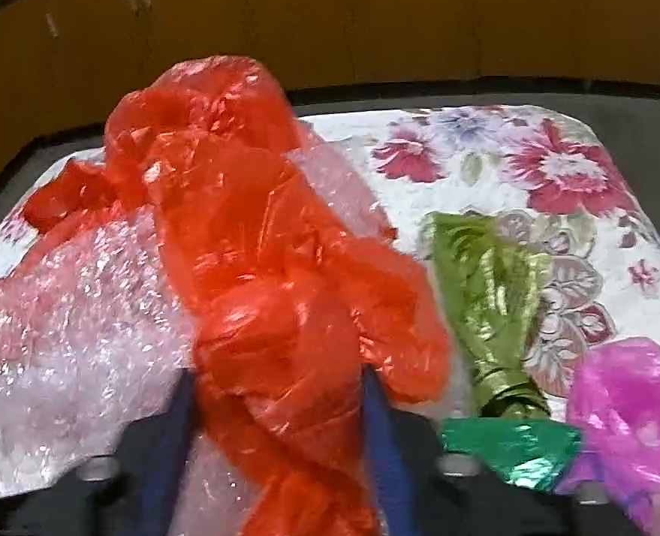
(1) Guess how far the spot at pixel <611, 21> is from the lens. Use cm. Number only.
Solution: 124.6
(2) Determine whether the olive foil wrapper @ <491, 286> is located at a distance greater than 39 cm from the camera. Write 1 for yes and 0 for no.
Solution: 0
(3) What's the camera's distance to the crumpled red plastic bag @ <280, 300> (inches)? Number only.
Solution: 4.1
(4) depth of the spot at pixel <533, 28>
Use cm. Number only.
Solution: 132.2
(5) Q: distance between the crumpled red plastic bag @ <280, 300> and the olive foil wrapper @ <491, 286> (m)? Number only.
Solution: 0.130
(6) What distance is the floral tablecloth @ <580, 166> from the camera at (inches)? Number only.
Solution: 12.3
